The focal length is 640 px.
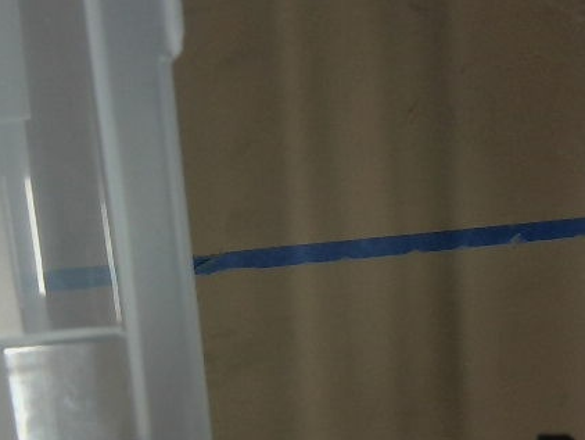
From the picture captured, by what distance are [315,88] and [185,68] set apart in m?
0.062

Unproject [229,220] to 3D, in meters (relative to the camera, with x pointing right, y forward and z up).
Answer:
(-0.031, 0.315, 0.000)

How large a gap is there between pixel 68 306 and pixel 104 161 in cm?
7.3

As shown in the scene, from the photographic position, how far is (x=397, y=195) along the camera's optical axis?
0.320 m

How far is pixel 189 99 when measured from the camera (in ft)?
0.998

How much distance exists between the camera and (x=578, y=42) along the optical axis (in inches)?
12.40

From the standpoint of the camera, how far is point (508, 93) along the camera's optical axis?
0.316 meters

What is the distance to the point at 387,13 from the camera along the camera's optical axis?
30.5cm

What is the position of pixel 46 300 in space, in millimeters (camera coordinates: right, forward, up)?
(-119, 311, -39)

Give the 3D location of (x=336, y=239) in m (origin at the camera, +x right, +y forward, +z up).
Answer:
(0.022, 0.322, -0.010)

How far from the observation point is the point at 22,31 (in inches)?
11.44

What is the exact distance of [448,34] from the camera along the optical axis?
309 mm

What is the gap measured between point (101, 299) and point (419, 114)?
0.591 feet

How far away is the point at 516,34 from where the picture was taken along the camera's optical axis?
1.023 ft

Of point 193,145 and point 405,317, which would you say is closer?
point 193,145

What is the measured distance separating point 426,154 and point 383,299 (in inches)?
3.01

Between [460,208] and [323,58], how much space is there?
0.102 m

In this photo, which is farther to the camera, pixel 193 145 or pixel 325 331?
pixel 325 331

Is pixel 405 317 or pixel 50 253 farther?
pixel 405 317

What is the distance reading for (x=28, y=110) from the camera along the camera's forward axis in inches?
11.65

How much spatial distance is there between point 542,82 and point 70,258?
0.247m
